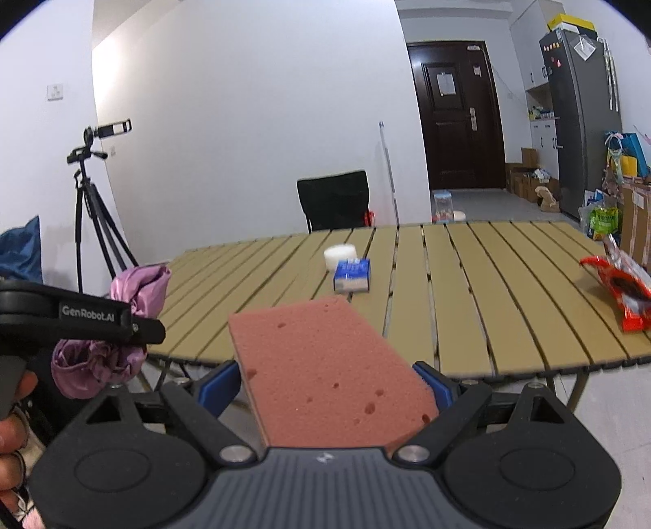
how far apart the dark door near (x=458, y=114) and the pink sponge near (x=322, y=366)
Approximately 431.1cm.
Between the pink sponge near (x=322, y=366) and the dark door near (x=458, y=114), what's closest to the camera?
The pink sponge, it seems.
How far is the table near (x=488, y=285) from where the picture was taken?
Looks like 41.0cm.
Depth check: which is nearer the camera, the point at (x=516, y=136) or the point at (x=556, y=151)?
the point at (x=556, y=151)
